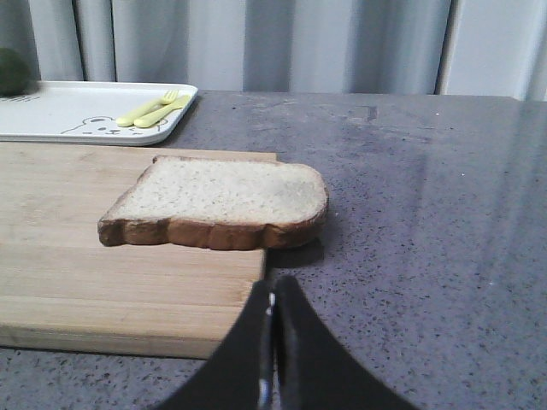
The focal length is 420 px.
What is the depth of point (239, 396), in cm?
6.4
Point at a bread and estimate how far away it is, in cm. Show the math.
Position in the image: (220, 204)
Endpoints: (117, 200), (327, 208)
Apparent span = sqrt((327 - 117)^2 + (208 - 200)^2) = 210 px
Real span: about 13.8 cm
Distance = focal length * real span / apparent span = 420 * 13.8 / 210 = 27.6 cm
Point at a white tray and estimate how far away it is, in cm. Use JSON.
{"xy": [69, 112], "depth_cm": 56.4}
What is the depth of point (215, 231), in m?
0.253
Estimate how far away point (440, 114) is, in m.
0.604
